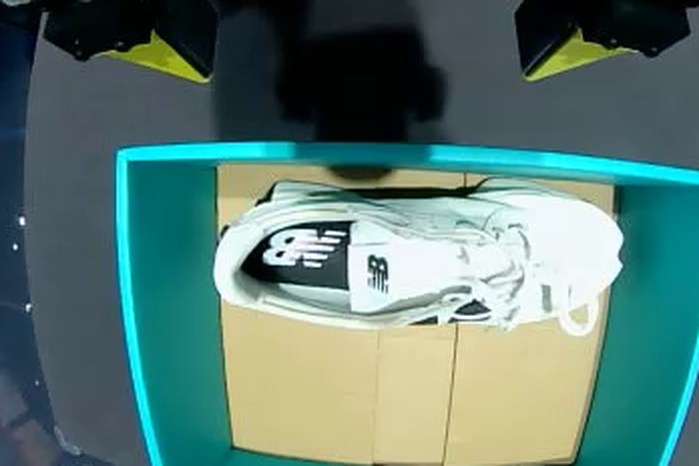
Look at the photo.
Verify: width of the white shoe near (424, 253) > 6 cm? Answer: yes
